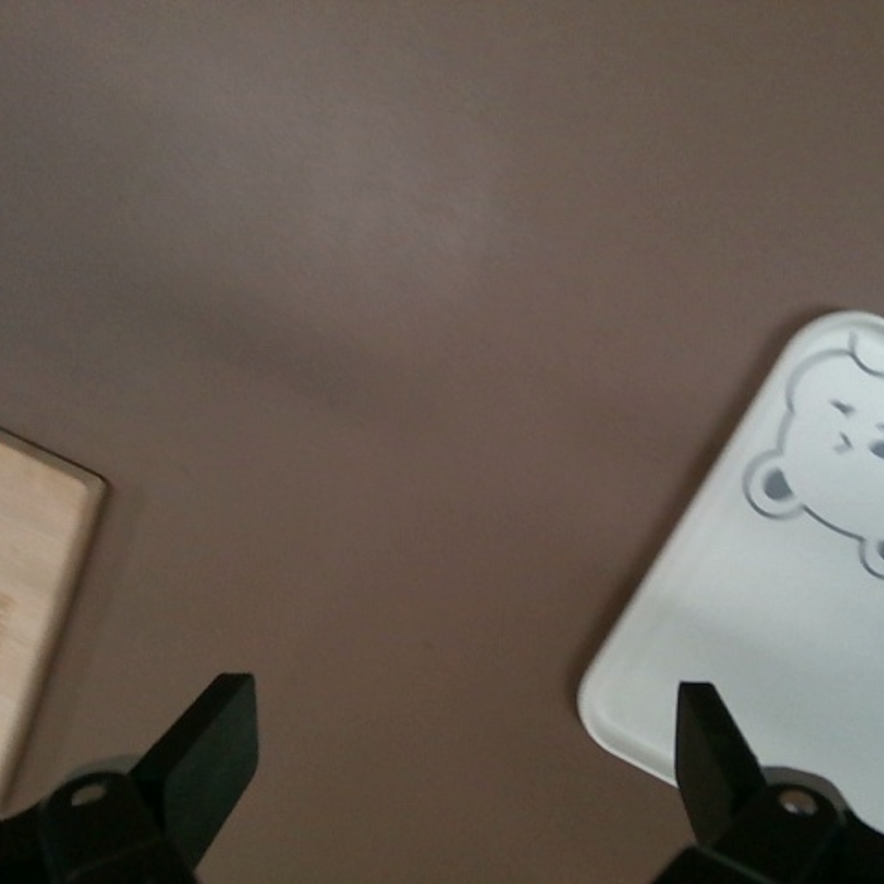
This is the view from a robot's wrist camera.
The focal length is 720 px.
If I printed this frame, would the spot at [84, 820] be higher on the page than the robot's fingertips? no
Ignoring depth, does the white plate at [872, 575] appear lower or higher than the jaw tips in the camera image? higher
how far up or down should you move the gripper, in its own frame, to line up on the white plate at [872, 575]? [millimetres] 21 millimetres down
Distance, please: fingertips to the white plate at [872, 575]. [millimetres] 286 millimetres
